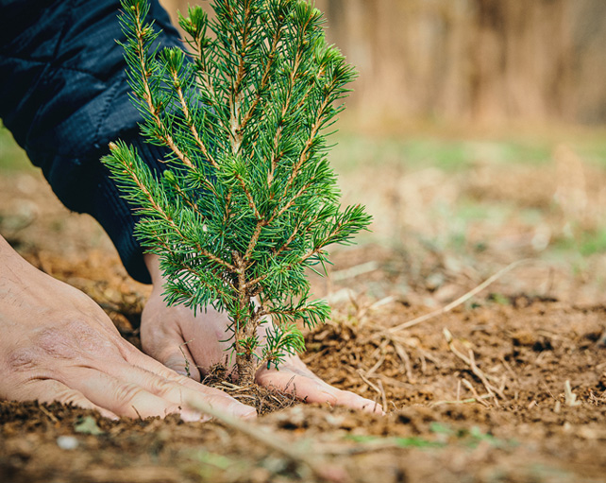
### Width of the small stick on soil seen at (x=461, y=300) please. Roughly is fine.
about 4 mm

